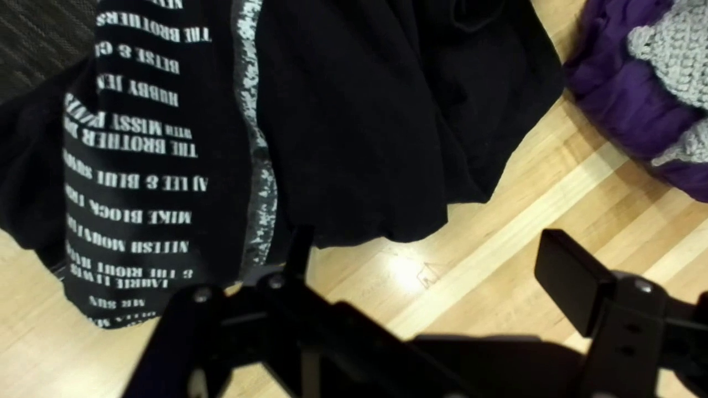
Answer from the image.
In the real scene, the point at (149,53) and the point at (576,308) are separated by 0.20 metres, point to point.
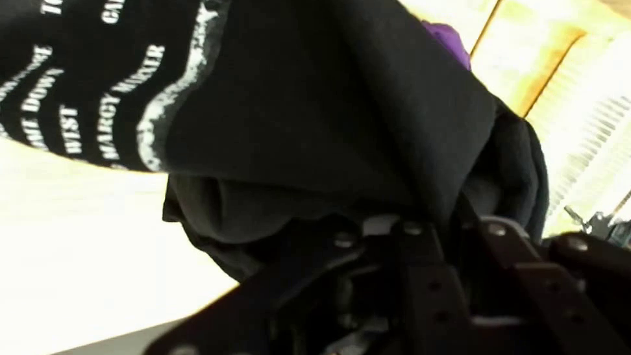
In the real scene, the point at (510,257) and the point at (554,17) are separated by 0.80 metres, point to point.
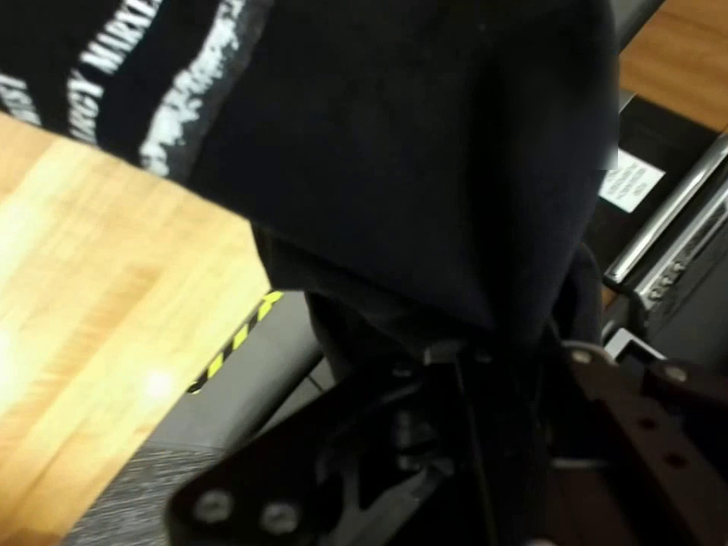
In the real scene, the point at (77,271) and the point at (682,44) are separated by 2.79 metres, point to point.
